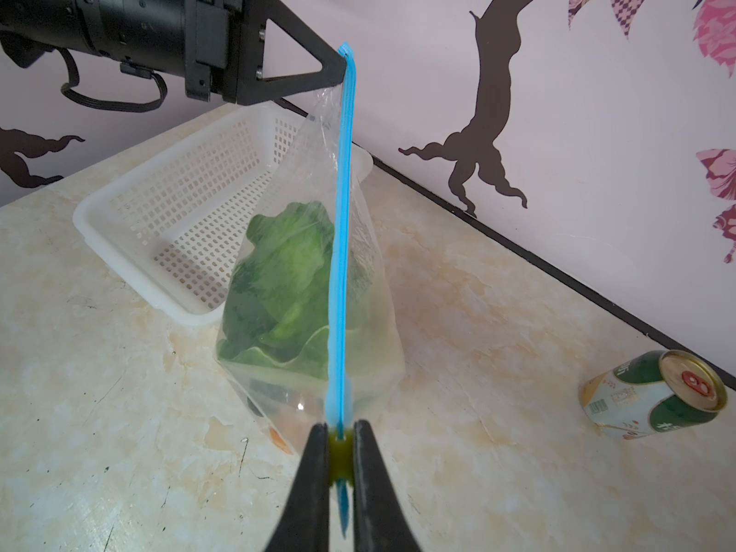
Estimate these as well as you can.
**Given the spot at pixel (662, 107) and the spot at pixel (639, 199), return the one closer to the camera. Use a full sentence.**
Looking at the spot at pixel (662, 107) and the spot at pixel (639, 199), what sits nearer the lens is the spot at pixel (662, 107).

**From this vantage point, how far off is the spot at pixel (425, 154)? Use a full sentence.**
The picture puts the spot at pixel (425, 154) at a depth of 23.6 in.

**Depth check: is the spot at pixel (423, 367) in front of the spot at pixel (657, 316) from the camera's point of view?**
yes

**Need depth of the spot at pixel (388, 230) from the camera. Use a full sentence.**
Along the camera's viewing axis, the spot at pixel (388, 230) is 21.3 in out.

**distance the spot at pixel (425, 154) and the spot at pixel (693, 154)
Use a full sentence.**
distance from the spot at pixel (425, 154) to the spot at pixel (693, 154) is roughly 13.8 in

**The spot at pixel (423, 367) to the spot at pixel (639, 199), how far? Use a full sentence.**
A string stretched from the spot at pixel (423, 367) to the spot at pixel (639, 199) would measure 14.2 in.

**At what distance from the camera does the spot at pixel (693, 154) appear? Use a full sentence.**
Looking through the camera, the spot at pixel (693, 154) is about 15.4 in away.

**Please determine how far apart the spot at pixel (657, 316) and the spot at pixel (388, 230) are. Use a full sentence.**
The straight-line distance between the spot at pixel (657, 316) and the spot at pixel (388, 230) is 16.6 in.

